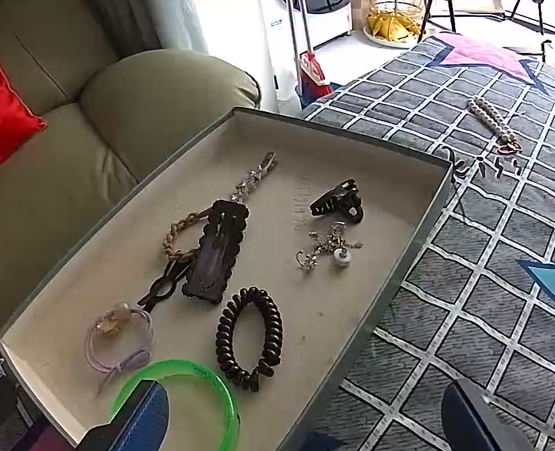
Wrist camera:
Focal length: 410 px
Question: Tell me the distance from the viewpoint to the spot at (450, 68). Answer in centimeters. Return JSON.
Answer: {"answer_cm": 47.5}

Question: Tell me the distance from the viewpoint to the spot at (398, 84). Answer in centimeters. Return JSON.
Answer: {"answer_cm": 44.6}

Question: Tell me the distance from the viewpoint to the spot at (387, 399). Answer in centimeters. Return JSON.
Answer: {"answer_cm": 20.4}

Question: Tell me the distance from the viewpoint to the spot at (105, 393). Answer in centimeters. Return JSON.
Answer: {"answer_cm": 22.9}

Question: Tell me the distance from the viewpoint to the spot at (249, 391). Answer in centimeters. Return JSON.
Answer: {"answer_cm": 21.9}

Question: Tell me the distance from the viewpoint to the spot at (383, 46). Answer in centimeters. Return JSON.
Answer: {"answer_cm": 185.2}

